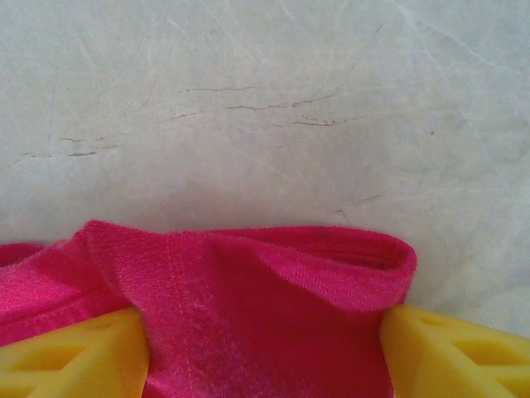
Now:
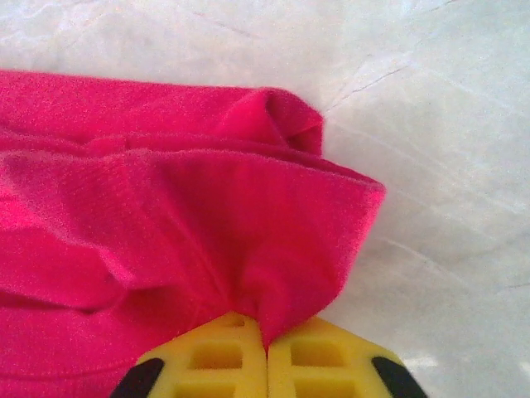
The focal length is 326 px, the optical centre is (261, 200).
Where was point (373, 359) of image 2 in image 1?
on the gripper
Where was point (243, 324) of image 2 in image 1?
on the gripper
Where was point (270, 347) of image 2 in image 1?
on the gripper
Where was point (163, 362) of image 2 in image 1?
on the gripper
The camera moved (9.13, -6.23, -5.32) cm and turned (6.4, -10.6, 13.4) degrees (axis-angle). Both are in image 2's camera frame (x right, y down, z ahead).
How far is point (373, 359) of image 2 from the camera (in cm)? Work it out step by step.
Same point in image 1: it moves with the camera, so can't triangulate
Depth ≈ 6.2 cm
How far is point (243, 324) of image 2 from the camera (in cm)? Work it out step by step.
Same point in image 1: it moves with the camera, so can't triangulate
Depth ≈ 7.9 cm
